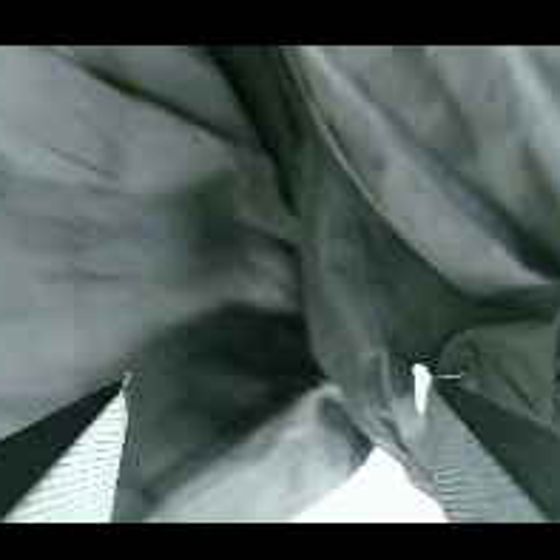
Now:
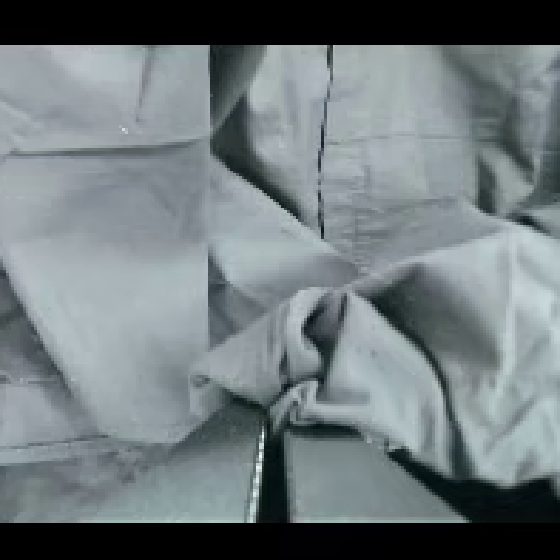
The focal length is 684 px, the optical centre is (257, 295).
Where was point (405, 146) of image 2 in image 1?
out of view
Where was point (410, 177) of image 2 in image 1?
out of view
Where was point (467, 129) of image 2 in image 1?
out of view
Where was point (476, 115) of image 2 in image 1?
out of view
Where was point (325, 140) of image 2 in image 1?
out of view
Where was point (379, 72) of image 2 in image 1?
out of view
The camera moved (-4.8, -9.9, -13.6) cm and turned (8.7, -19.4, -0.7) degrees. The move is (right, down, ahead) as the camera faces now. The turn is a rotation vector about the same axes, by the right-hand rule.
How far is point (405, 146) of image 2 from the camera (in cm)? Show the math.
In image 1: out of view, so can't triangulate
Estimated depth ≈ 37.7 cm
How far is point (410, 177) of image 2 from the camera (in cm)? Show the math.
In image 1: out of view, so can't triangulate
Estimated depth ≈ 38.1 cm
